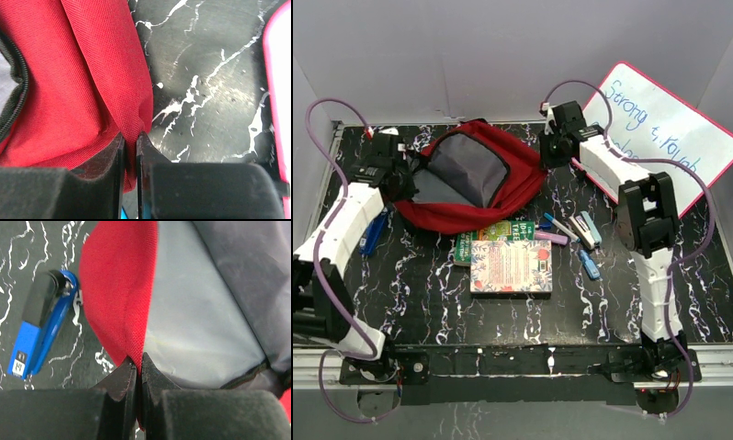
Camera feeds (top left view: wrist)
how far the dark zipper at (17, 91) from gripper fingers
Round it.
The gap is 4 inches.

